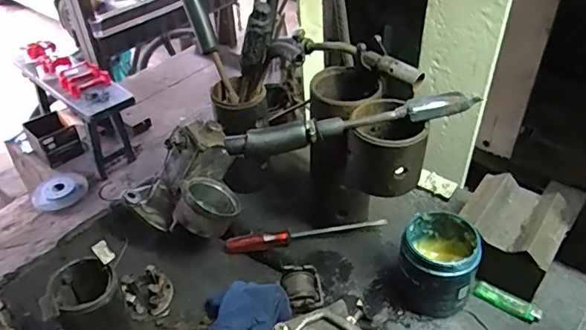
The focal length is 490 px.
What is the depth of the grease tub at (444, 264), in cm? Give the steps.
Edge pixels: (439, 211), (439, 318)
Actual size across the line of sight ≈ 13.4 cm
Apparent size = 318 - 211 = 107 px
Depth = focal length × actual size / apparent size = 490 × 13.4 / 107 = 61.4 cm
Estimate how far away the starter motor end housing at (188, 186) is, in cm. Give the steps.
Edge pixels: (122, 196), (237, 196)
Actual size across the line of sight ≈ 15.7 cm
Apparent size = 237 - 122 = 115 px
Depth = focal length × actual size / apparent size = 490 × 15.7 / 115 = 66.9 cm
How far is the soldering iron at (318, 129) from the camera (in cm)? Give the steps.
Edge pixels: (227, 148), (480, 100)
Actual size across the line of sight ≈ 28.1 cm
Apparent size = √((480 - 227)² + (148 - 100)²) = 258 px
Depth = focal length × actual size / apparent size = 490 × 28.1 / 258 = 53.4 cm
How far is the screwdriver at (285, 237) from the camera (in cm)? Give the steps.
Edge pixels: (225, 241), (384, 224)
Actual size across the line of sight ≈ 23.1 cm
Apparent size = √((384 - 225)² + (241 - 224)²) = 160 px
Depth = focal length × actual size / apparent size = 490 × 23.1 / 160 = 70.7 cm
